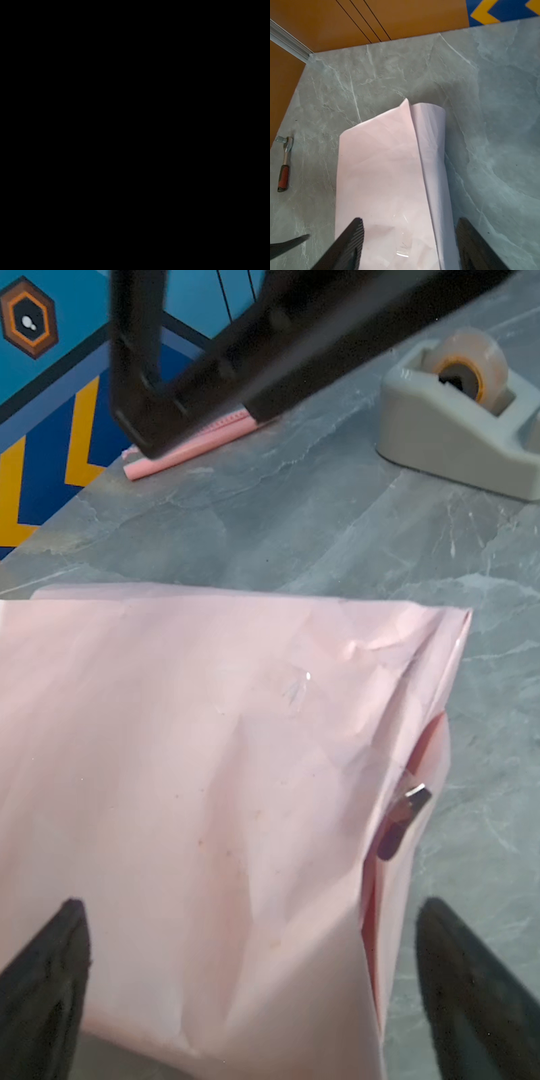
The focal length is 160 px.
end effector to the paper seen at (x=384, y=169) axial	9.4cm
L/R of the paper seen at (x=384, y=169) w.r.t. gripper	Left
